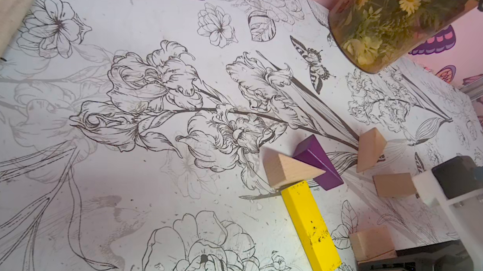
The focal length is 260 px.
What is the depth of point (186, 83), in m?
0.279
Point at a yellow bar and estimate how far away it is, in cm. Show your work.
Position in the image: (302, 208)
Opposite edges: (298, 235), (325, 223)
Size in pixels = √((325 - 298)² + (235 - 223)²) = 30 px
Physical size ≈ 3.2 cm
Distance = focal length · physical size / size in pixels = 260 · 3.2 / 30 = 27.7 cm
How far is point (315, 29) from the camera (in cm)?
44.9
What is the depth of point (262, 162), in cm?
29.1
